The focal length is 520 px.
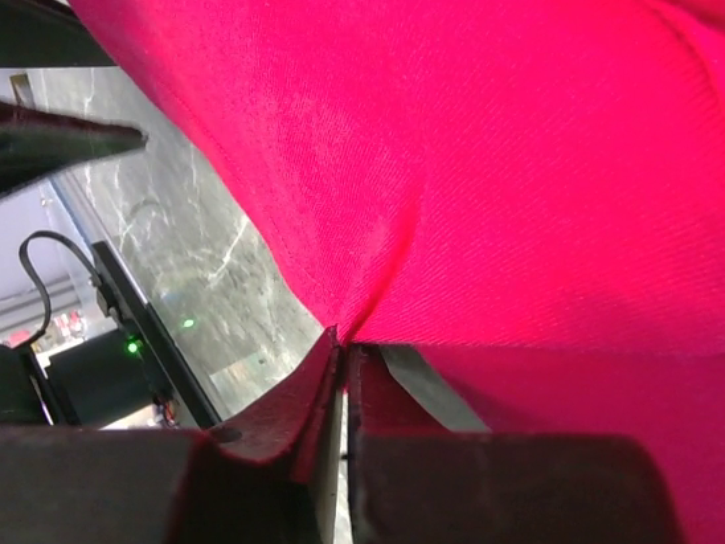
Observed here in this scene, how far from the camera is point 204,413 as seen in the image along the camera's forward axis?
33.7 centimetres

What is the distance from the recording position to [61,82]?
336 mm

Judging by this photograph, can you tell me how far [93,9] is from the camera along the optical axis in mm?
171

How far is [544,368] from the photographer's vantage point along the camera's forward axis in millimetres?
90

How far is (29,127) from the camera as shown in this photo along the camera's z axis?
0.554 feet

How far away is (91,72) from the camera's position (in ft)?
0.896

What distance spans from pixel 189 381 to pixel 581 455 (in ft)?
1.127

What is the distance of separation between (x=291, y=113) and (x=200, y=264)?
0.471 ft

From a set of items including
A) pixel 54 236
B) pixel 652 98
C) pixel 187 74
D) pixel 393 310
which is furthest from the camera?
pixel 54 236

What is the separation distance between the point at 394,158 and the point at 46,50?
16.9 centimetres

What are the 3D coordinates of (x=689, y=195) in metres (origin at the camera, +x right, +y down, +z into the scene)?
(0.039, -0.009, 0.060)

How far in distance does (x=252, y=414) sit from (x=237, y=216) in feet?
0.390

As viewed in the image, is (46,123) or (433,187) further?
(46,123)

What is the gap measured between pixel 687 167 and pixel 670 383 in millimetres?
32

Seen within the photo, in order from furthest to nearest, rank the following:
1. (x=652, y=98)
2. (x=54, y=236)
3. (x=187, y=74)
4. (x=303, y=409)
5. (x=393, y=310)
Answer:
(x=54, y=236), (x=187, y=74), (x=393, y=310), (x=303, y=409), (x=652, y=98)

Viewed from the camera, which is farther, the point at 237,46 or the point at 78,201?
the point at 78,201

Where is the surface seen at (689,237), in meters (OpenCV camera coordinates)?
(0.039, -0.004, 0.062)

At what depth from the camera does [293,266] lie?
152 mm

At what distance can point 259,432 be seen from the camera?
7.6 centimetres

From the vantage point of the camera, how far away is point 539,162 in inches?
2.84

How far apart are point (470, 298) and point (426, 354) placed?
2.8 centimetres

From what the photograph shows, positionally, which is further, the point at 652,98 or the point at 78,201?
the point at 78,201

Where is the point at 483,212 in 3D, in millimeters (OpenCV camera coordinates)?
(19, -9, 82)
